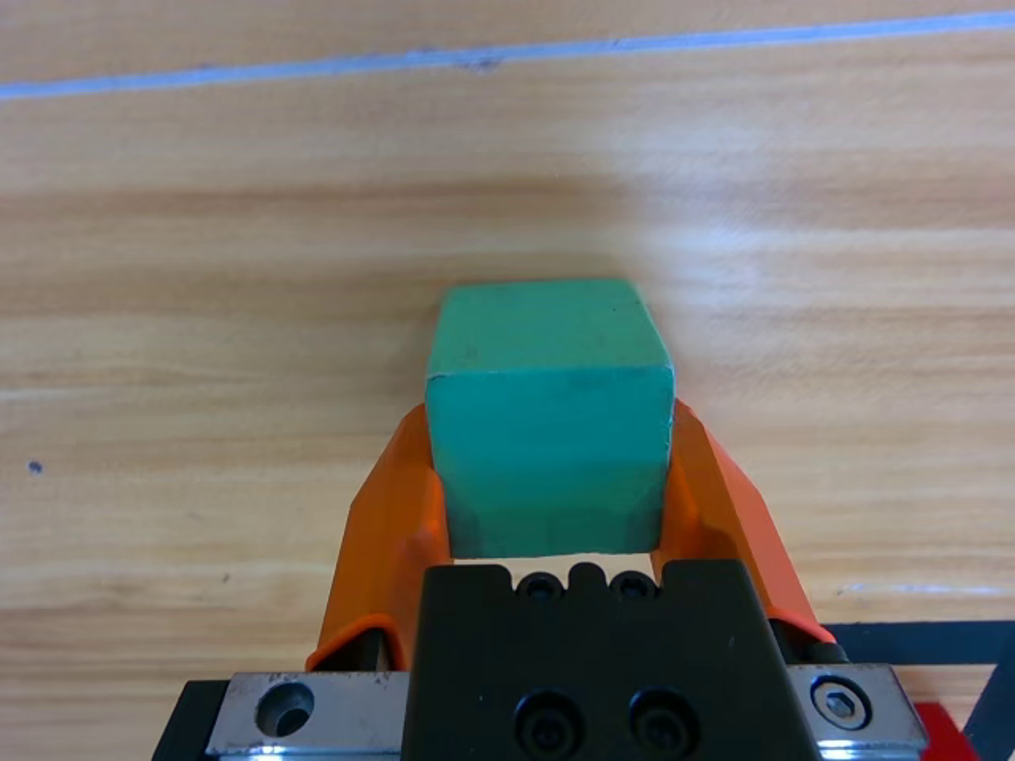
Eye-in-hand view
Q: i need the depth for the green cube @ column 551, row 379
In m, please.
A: 0.102 m.
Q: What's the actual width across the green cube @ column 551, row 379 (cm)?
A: 4.1 cm.
